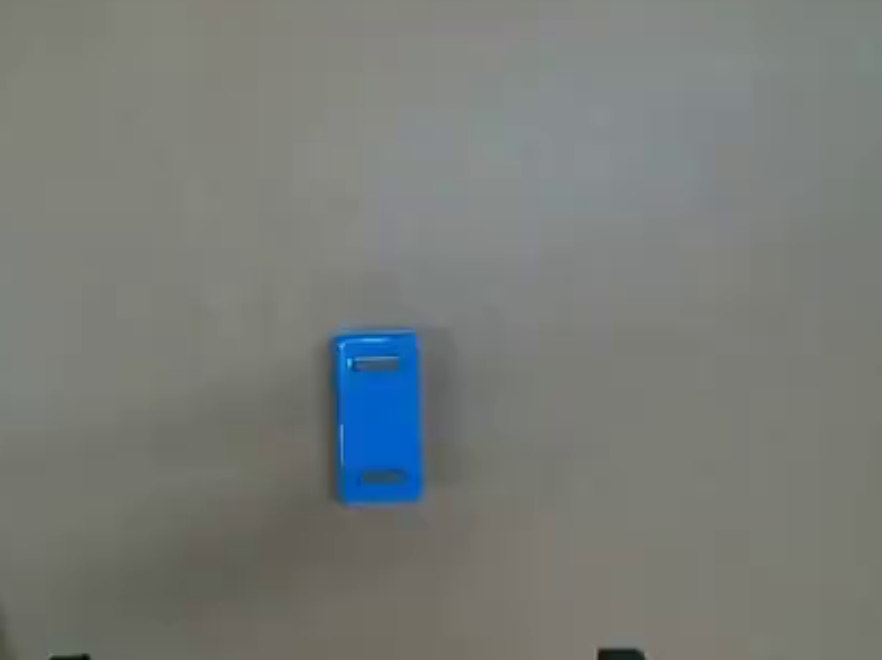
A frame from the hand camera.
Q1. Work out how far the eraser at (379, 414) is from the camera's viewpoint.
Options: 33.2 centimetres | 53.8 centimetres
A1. 53.8 centimetres

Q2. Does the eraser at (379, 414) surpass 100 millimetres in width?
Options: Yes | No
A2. No

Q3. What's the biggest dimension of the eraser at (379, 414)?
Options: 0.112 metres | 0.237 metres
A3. 0.112 metres

